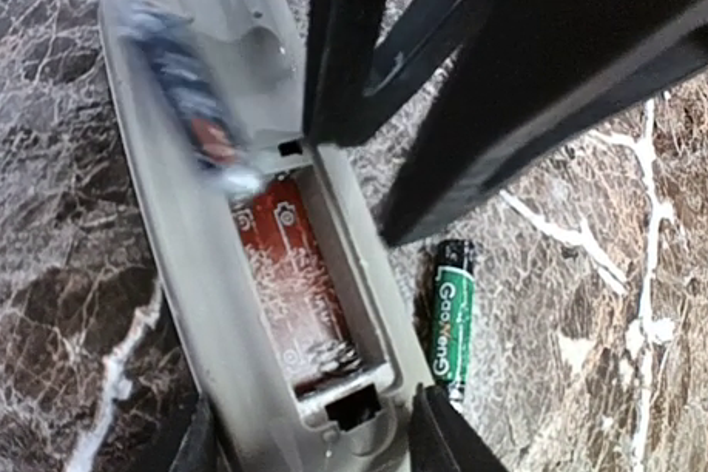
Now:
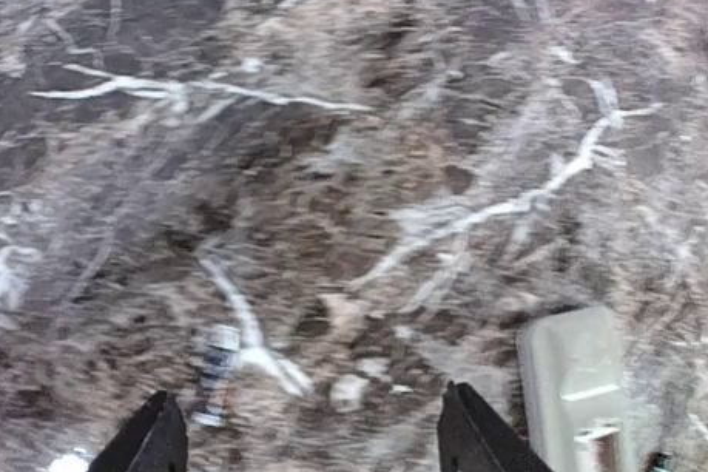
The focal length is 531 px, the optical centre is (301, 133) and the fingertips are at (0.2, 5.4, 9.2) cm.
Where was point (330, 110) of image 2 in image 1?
out of view
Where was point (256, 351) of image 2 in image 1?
out of view
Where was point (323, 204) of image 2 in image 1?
out of view
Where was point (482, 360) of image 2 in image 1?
[28, 71]
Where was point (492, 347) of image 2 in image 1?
[50, 53]
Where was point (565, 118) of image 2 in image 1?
out of view
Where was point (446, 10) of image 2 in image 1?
out of view
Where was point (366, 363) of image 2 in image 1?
out of view
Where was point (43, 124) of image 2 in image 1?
out of view
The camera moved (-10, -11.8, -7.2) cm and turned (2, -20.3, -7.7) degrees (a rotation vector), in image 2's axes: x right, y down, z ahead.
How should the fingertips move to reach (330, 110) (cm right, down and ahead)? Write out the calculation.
Same point in image 1: out of view, so can't triangulate
Depth by eye ≈ 25.8 cm
Right of the camera = (x − centre x) × depth ÷ focal length = (330 − 301) × 25.8 ÷ 531 = 1.4 cm
Down from the camera = (y − centre y) × depth ÷ focal length = (110 − 133) × 25.8 ÷ 531 = -1.1 cm
From the fingertips = (right, down, depth) − fingertips = (1.4, -1.1, 25.8) − (0.2, 5.4, 9.2) = (1.2, -6.5, 16.6) cm
Would the fingertips close on that exact spot? no
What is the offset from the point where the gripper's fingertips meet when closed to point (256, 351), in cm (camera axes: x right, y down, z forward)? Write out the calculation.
Same point in image 1: out of view, so can't triangulate
Depth by eye ≈ 20.7 cm
Right of the camera ≈ -1.9 cm
Down from the camera ≈ 9.1 cm
From the fingertips = (right, down, depth) − fingertips = (-1.9, 9.1, 20.7) − (0.2, 5.4, 9.2) = (-2.1, 3.7, 11.5) cm
Would the fingertips close on that exact spot? no
